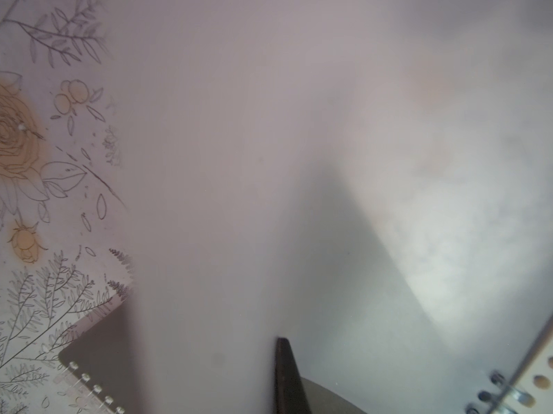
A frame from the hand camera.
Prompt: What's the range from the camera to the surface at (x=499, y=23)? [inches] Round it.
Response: The surface at (x=499, y=23) sits about 3 in away.

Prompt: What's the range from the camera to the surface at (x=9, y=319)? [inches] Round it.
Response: The surface at (x=9, y=319) sits about 5 in away.

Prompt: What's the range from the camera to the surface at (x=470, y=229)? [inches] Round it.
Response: The surface at (x=470, y=229) sits about 4 in away.

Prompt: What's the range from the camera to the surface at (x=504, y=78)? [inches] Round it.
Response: The surface at (x=504, y=78) sits about 3 in away.

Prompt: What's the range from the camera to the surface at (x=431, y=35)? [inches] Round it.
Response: The surface at (x=431, y=35) sits about 3 in away.

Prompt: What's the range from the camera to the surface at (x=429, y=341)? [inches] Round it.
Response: The surface at (x=429, y=341) sits about 4 in away.

